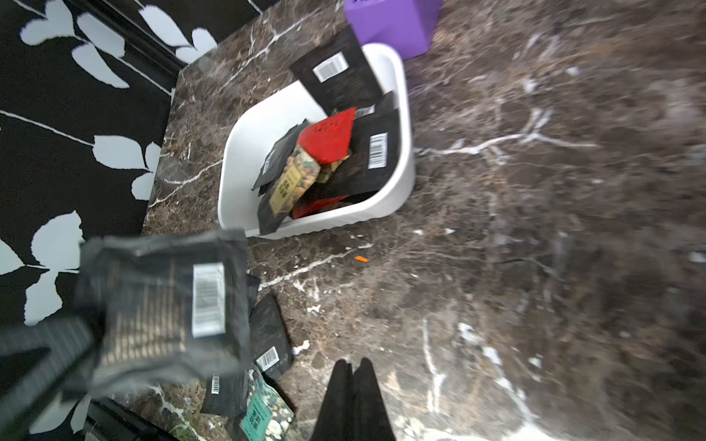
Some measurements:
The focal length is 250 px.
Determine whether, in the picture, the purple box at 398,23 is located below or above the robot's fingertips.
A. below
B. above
B
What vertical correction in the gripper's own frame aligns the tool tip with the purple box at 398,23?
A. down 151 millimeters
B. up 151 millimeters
B
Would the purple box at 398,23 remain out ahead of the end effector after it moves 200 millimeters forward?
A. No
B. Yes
B
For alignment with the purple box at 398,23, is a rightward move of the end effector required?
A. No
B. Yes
B
